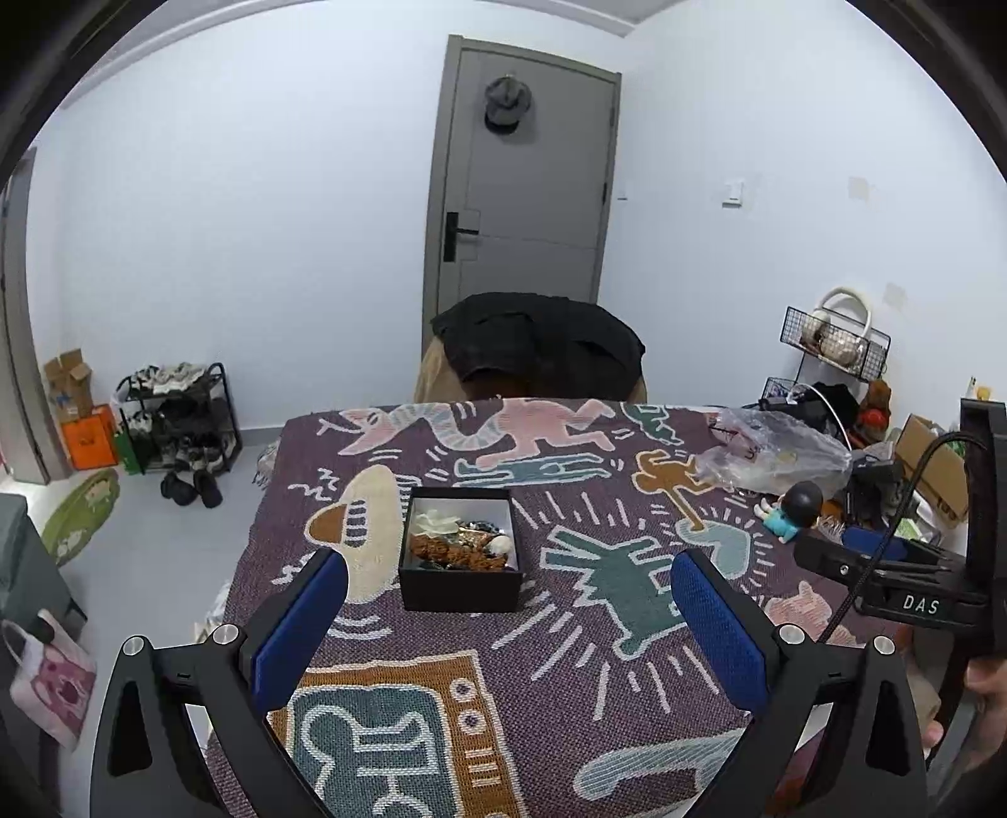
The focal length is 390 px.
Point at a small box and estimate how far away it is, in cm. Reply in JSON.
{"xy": [449, 592], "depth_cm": 31.0}
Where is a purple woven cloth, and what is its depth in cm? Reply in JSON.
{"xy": [585, 703], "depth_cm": 25.3}
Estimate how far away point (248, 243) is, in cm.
128.4
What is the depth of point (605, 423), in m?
0.665
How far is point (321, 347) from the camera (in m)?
1.650
